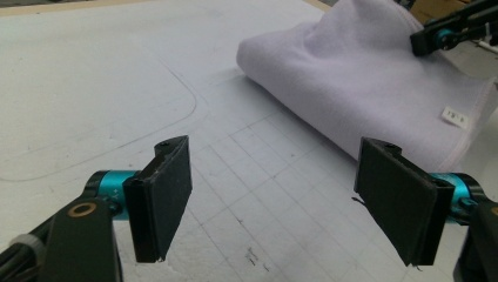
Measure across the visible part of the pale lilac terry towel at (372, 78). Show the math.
Real size ≈ 17.8 cm
Edges: (301, 25), (466, 149)
Apparent size = √((466 - 301)² + (149 - 25)²) = 206 px
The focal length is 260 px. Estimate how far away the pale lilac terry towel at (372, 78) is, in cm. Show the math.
Depth = focal length × real size / apparent size = 260 × 17.8 / 206 = 22.5 cm
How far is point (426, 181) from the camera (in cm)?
6.9
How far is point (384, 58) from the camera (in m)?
0.244
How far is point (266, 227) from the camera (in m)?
0.154
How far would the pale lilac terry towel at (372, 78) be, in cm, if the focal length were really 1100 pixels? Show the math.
Depth = focal length × real size / apparent size = 1100 × 17.8 / 206 = 95.0 cm
